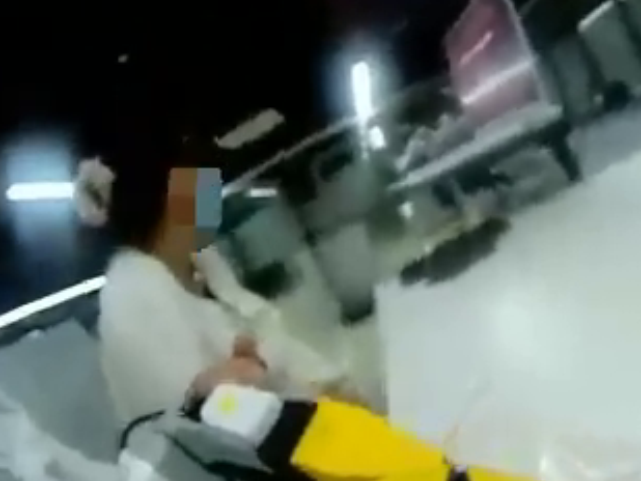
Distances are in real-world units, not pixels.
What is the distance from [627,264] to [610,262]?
2.3 centimetres

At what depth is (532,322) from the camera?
0.30 m

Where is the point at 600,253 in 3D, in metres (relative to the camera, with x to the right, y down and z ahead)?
(0.249, 0.010, 0.337)

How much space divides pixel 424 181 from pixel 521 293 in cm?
32.8

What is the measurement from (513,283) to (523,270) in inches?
1.13

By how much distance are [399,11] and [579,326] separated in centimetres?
73.7

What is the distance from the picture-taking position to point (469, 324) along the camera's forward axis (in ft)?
1.18

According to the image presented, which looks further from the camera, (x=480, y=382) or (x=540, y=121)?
(x=540, y=121)

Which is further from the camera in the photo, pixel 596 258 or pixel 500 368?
pixel 596 258

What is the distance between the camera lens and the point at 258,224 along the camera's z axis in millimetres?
4222

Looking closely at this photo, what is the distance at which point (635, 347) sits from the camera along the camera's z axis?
0.620ft

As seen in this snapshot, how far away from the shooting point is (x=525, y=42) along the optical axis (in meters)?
0.56

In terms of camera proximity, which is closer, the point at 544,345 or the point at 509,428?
the point at 509,428

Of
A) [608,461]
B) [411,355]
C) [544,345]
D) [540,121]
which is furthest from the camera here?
[540,121]

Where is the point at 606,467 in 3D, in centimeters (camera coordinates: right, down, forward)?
(11.0, 9.3, 13.1)

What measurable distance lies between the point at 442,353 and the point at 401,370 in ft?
0.12

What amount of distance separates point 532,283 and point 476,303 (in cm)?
5.9

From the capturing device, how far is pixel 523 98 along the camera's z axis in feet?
2.06

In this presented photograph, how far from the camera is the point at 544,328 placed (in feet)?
0.90

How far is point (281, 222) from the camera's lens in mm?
4177

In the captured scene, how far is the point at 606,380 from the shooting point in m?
0.18

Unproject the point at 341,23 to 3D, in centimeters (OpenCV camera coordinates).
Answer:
(2.1, -50.2, 93.8)

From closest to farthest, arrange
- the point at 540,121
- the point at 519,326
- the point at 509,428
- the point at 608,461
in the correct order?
the point at 608,461, the point at 509,428, the point at 519,326, the point at 540,121
